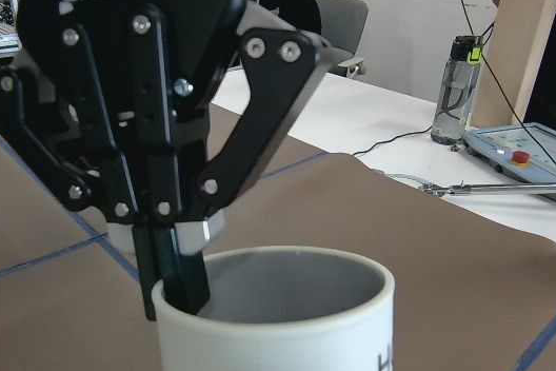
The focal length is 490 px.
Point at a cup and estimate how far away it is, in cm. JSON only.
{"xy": [281, 366], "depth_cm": 13.7}
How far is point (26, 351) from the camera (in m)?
0.410
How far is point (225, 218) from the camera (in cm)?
60.6
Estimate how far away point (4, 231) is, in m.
0.570
